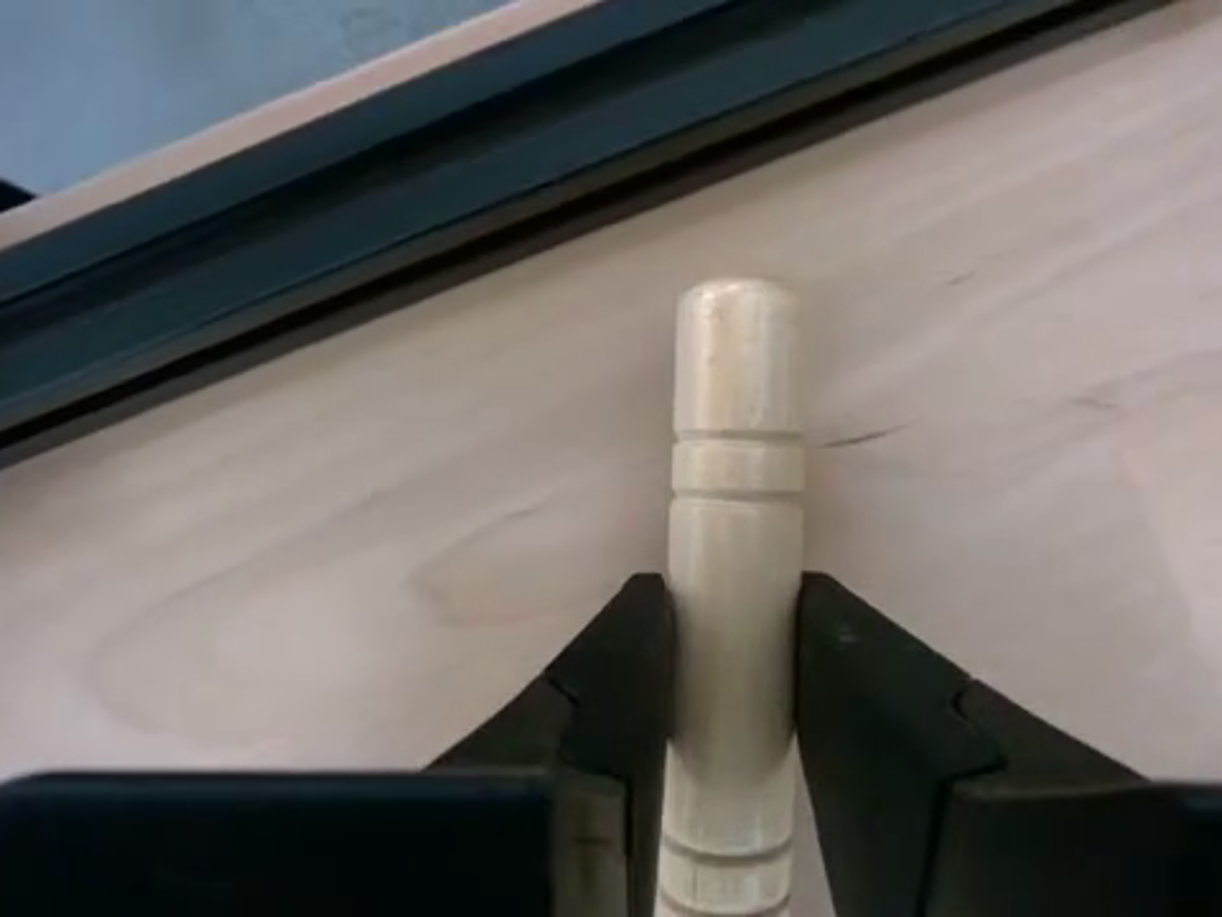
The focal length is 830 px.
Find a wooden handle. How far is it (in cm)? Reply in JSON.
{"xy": [739, 449], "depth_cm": 9.7}
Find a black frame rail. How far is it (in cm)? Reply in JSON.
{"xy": [655, 92], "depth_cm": 9.9}
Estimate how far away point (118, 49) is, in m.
1.036
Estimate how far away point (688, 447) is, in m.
0.099
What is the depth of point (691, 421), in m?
0.100
